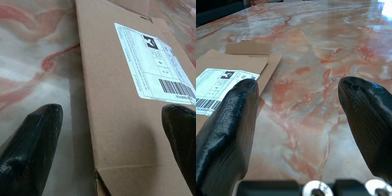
Find the distance between the spot at x=300, y=72 and the camera.
=> About 25.6 cm
How far off is the spot at x=266, y=10 from whoever took this picture?
=> About 70.5 cm
From this vantage point, how far off is the spot at x=322, y=7?
=> About 62.5 cm
Estimate how far from the lens the spot at x=265, y=26 is.
=> About 49.7 cm
Between the spot at x=284, y=37 and the spot at x=321, y=112, which is nearer the lens?
=> The spot at x=321, y=112
What's the straight distance from the spot at x=265, y=26 over to the spot at x=284, y=37?
=> About 14.4 cm
Where along the depth axis is the spot at x=341, y=85, counting from the camera?
=> About 9.3 cm
